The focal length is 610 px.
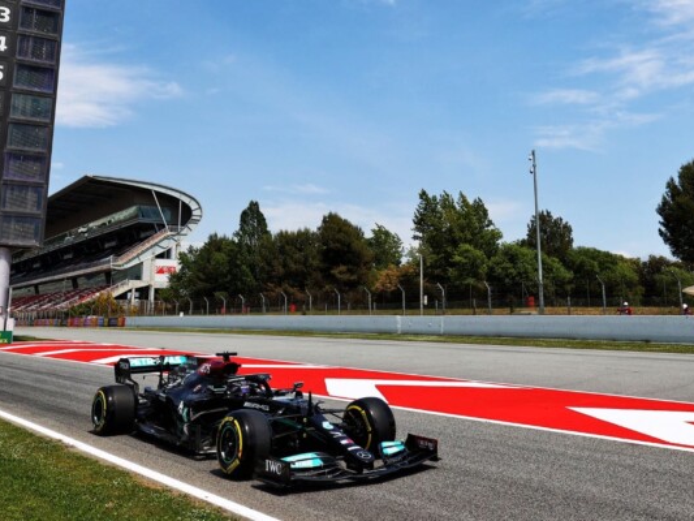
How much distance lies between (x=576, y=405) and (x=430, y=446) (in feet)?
13.8

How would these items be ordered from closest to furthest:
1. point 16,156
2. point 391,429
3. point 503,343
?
point 391,429 → point 503,343 → point 16,156

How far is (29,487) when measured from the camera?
4595 mm

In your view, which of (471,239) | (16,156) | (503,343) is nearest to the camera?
(503,343)

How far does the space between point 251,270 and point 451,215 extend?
31.4 meters

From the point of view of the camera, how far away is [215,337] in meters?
30.1

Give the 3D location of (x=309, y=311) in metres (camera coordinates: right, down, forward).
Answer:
(-2.53, 3.49, 41.39)

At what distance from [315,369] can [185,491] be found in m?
9.49

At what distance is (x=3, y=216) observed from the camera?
27.1 meters

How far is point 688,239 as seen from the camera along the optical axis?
53.3m

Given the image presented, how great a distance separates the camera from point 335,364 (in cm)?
1537

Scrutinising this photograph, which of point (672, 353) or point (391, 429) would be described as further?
point (672, 353)

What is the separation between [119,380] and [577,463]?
5.20 meters

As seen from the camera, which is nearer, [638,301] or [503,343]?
[503,343]

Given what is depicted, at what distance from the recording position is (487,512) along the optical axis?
4.02 meters

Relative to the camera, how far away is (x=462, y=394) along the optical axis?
9653 mm

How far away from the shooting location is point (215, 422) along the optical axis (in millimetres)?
5854

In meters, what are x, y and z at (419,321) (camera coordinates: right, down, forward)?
(3.38, 2.81, 28.37)

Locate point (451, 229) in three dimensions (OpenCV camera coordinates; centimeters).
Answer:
(959, -278, 5629)

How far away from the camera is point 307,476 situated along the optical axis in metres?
4.50

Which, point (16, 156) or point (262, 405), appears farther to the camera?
point (16, 156)

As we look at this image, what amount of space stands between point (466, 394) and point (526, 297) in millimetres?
21344

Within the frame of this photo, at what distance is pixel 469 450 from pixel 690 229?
55.2 m
